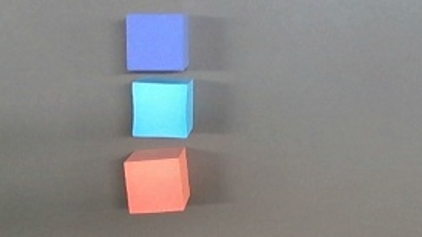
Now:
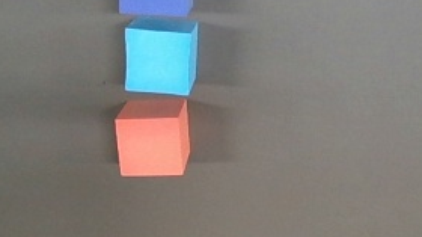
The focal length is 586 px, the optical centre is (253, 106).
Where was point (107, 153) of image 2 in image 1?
[116, 197]
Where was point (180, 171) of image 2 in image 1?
[182, 207]
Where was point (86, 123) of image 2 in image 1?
[98, 172]
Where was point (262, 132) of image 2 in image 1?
[253, 173]
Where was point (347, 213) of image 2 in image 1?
out of view
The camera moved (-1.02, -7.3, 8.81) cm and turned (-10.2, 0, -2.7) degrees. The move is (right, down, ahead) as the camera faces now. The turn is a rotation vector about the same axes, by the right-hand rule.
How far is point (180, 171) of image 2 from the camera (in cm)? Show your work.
Match in image 1: (182, 207)
Lens distortion: small
Corrected for the turn = (182, 207) rotated by (10.2, 0, 2.7) degrees = (181, 98)
Disparity in y = 98 − 171 = -73 px
Pixels from centre = 98 − 106 = -8 px
Depth = (focal length × move down − pixels from centre × move ahead) / disparity = (586 × (-7.3) − (-8) × 8.81) / (-73) = (-4277.8 − (-70.48)) / (-73) = -4207.32 / (-73) = 57.6 cm
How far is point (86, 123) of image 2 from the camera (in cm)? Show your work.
Match in image 1: (98, 172)
Lens distortion: small
Corrected for the turn = (98, 172) rotated by (10.2, 0, 2.7) degrees = (98, 60)
Disparity in y = 60 − 123 = -63 px
Pixels from centre = 60 − 106 = -46 px
Depth = (focal length × move down − pixels from centre × move ahead) / disparity = (586 × (-7.3) − (-46) × 8.81) / (-63) = (-4277.8 − (-405.26)) / (-63) = -3872.54 / (-63) = 61.5 cm
